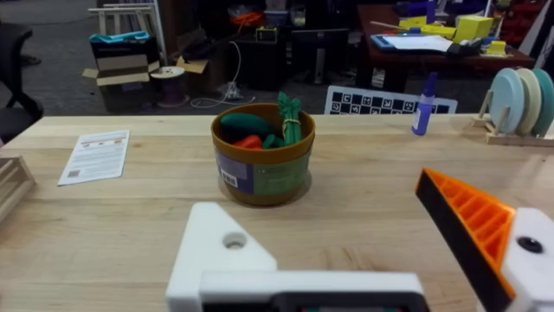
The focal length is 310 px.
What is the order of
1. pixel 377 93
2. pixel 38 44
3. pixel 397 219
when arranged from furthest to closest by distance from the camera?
pixel 38 44 > pixel 377 93 > pixel 397 219

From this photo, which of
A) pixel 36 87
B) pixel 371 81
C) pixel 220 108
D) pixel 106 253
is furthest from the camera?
pixel 36 87

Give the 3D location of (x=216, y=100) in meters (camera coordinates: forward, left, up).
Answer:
(3.274, 0.600, 0.604)

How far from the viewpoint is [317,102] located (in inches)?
124.76

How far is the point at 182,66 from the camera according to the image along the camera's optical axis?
10.748 ft

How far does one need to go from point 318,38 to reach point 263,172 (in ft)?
10.85

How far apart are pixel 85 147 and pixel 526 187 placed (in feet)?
2.46

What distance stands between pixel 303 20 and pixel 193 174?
346.9cm

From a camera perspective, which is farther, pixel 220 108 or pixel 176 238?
pixel 220 108

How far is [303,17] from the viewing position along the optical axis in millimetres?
3557

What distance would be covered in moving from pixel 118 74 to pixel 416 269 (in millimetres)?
3427

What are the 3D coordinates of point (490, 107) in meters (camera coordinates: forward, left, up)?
(0.612, -0.419, 0.101)

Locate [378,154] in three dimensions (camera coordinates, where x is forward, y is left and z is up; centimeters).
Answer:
(54.6, -18.0, 0.8)

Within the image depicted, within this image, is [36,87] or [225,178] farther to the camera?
[36,87]

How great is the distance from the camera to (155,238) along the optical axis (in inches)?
15.37

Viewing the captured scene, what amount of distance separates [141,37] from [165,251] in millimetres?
3449

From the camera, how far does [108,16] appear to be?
11.798 ft

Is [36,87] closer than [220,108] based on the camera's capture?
No

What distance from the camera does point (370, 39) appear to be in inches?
64.61

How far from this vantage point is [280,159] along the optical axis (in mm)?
391

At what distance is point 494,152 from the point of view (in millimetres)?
547

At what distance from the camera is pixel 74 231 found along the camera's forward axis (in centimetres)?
40.5

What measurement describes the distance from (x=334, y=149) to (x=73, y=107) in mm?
3240
